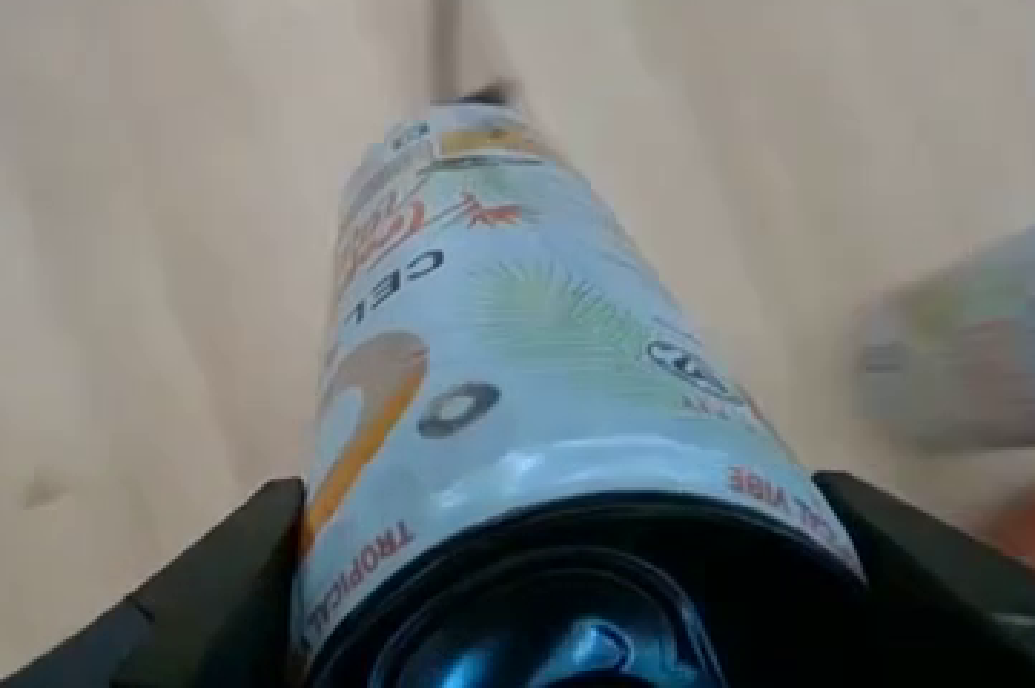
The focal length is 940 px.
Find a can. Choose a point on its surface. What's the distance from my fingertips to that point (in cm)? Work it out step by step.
Where the fingertips would meet: pixel (560, 541), depth ≈ 10.9 cm
Can: pixel (580, 614), depth ≈ 8.1 cm
Forward = object depth − fingertip depth = 8.1 − 10.9 = -2.8 cm
Right of the fingertips ≈ -0.1 cm
Down from the fingertips ≈ 0.2 cm
Straight-line distance = √(forward² + right² + down²) = √((-2.8)² + (-0.1)² + 0.2²) = 2.8 cm
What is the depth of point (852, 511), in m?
0.10
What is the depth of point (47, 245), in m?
0.44
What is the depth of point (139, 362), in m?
0.44
